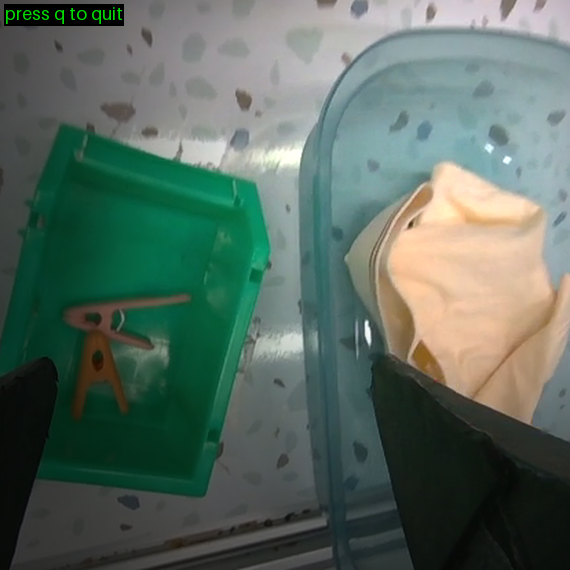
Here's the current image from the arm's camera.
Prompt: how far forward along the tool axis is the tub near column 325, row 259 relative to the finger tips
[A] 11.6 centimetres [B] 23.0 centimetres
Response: A

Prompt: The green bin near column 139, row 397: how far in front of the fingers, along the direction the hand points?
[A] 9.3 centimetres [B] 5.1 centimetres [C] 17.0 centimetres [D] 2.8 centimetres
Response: A

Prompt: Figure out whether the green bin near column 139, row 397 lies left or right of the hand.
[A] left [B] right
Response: A

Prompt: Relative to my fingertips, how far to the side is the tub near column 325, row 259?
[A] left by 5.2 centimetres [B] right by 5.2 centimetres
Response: B

